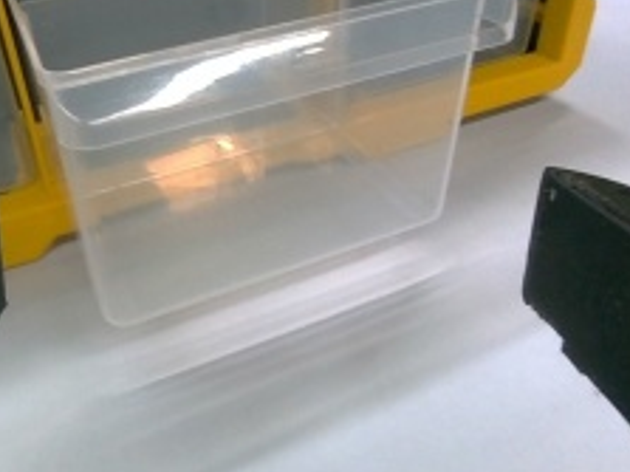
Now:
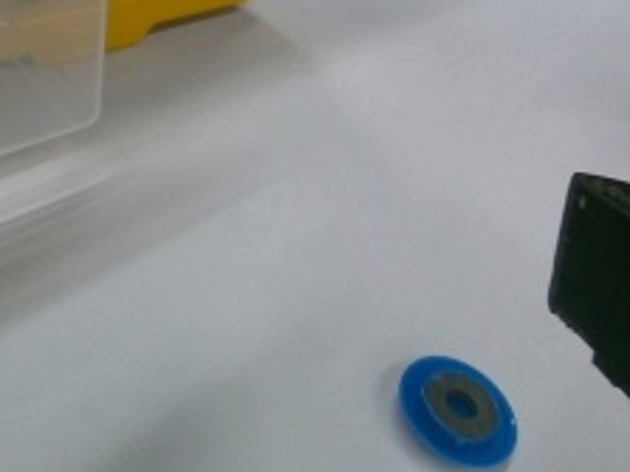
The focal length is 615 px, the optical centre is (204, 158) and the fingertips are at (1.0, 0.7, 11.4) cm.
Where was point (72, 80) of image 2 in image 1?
[403, 177]
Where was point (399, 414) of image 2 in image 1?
out of view
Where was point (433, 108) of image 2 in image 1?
out of view
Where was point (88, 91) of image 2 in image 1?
[426, 188]
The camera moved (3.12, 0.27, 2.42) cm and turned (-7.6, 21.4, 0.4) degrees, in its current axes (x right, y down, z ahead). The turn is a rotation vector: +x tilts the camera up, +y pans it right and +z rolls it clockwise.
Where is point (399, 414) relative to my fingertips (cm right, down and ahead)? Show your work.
Same point in image 1: out of view, so can't triangulate
Depth ≈ 15.6 cm
Right of the camera = (x − centre x) × depth ÷ focal length = (399 − 204) × 15.6 ÷ 615 = 4.9 cm
Down from the camera = (y − centre y) × depth ÷ focal length = (414 − 158) × 15.6 ÷ 615 = 6.5 cm
Offset = (right, down, depth) − fingertips = (4.9, 6.5, 15.6) − (1.0, 0.7, 11.4) = (3.9, 5.8, 4.2) cm
Between the fingers? no
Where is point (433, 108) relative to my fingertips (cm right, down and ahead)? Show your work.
Same point in image 1: out of view, so can't triangulate
Depth ≈ 27.3 cm
Right of the camera = (x − centre x) × depth ÷ focal length = (433 − 204) × 27.3 ÷ 615 = 10.2 cm
Down from the camera = (y − centre y) × depth ÷ focal length = (108 − 158) × 27.3 ÷ 615 = -2.2 cm
Offset = (right, down, depth) − fingertips = (10.2, -2.2, 27.3) − (1.0, 0.7, 11.4) = (9.2, -2.9, 15.9) cm
Between the fingers? no
